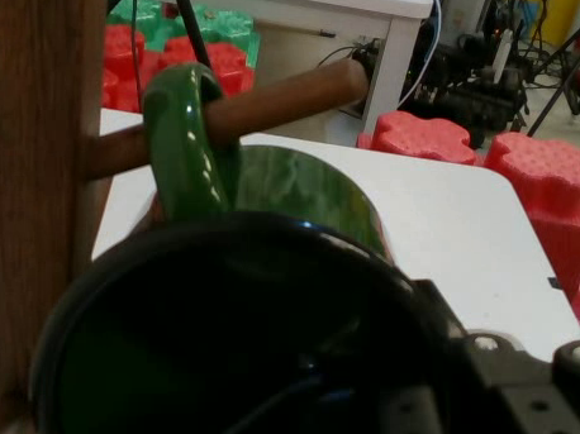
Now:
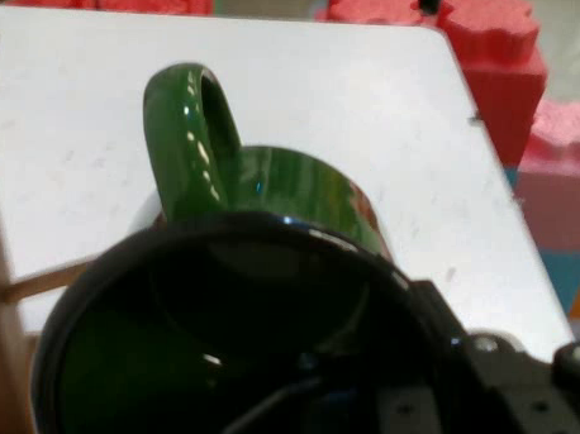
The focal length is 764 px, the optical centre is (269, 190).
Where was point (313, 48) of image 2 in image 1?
[372, 179]
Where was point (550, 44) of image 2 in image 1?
hidden
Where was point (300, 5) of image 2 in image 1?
[319, 125]
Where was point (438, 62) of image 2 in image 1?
[507, 210]
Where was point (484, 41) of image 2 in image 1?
[540, 187]
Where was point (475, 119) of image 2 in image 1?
[554, 280]
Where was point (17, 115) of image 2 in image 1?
hidden
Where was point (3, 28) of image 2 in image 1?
hidden
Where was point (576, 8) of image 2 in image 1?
out of view
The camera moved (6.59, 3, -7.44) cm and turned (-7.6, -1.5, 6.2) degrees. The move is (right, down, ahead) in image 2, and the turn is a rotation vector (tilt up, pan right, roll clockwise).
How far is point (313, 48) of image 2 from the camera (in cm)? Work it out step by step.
Same point in image 1: (372, 179)
Lens distortion: small
Without the rotation = (372, 179) rotated by (7.6, 1.5, -6.2) degrees = (386, 64)
Disparity in x = 386 − 313 = 73 px
Pixels from centre = 386 − 269 = 117 px
Depth = (focal length × move right − pixels from centre × move ahead) / disparity = (764 × 6.59 − 117 × (-7.44)) / 73 = (5034.76 − (-870.48)) / 73 = 5905.24 / 73 = 80.9 cm
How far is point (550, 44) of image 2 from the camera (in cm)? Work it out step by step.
Same point in image 1: hidden, so can't triangulate
Depth ≈ 213.1 cm
